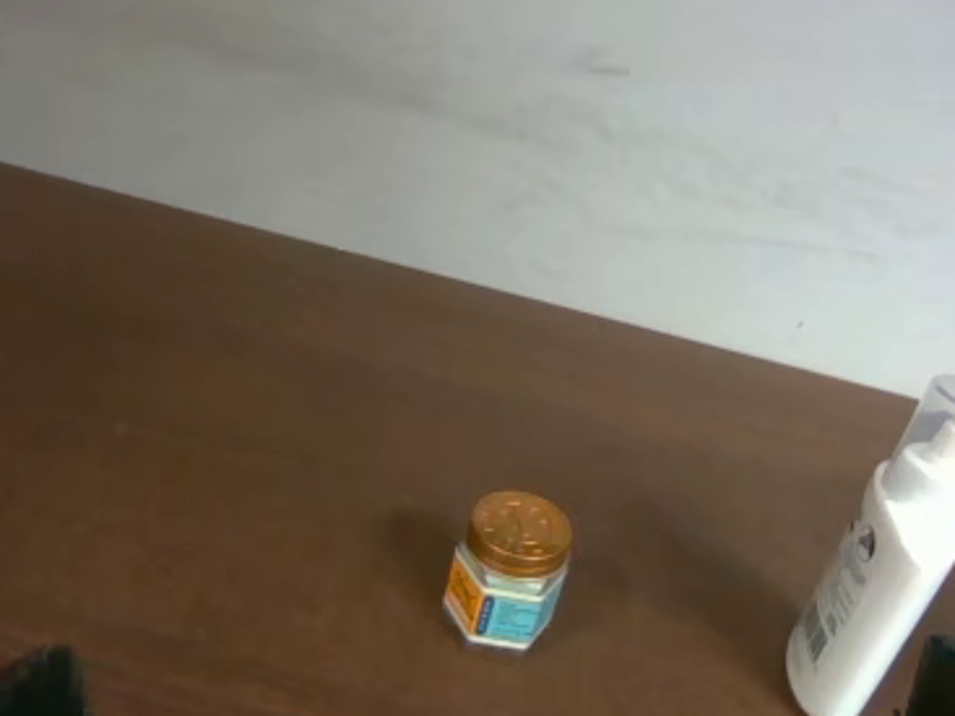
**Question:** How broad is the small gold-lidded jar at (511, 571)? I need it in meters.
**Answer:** approximately 0.042 meters

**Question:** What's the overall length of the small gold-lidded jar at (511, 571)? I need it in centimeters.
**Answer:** approximately 6.0 centimeters

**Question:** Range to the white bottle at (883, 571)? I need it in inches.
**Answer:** approximately 11.4 inches

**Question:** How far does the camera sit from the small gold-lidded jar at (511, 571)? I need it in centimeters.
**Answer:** approximately 30.2 centimeters

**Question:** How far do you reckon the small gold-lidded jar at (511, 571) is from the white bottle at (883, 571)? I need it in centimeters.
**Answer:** approximately 12.8 centimeters

